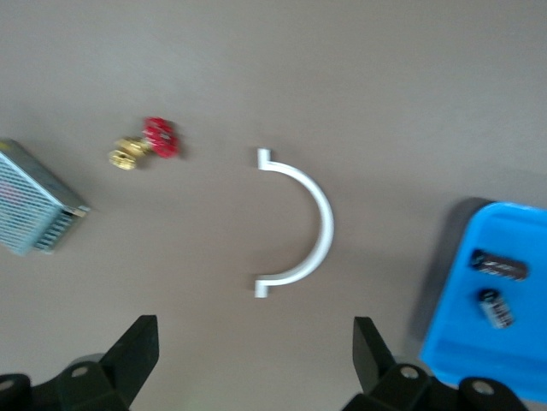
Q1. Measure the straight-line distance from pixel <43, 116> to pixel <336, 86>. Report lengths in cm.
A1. about 37.5 cm

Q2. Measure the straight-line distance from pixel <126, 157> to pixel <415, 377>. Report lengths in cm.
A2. about 38.9 cm

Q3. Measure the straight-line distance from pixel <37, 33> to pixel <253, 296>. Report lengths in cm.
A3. about 43.1 cm

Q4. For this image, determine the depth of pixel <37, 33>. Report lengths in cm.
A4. about 39.9 cm

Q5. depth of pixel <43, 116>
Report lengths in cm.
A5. about 42.3 cm

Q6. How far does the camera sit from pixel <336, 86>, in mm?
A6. about 403 mm

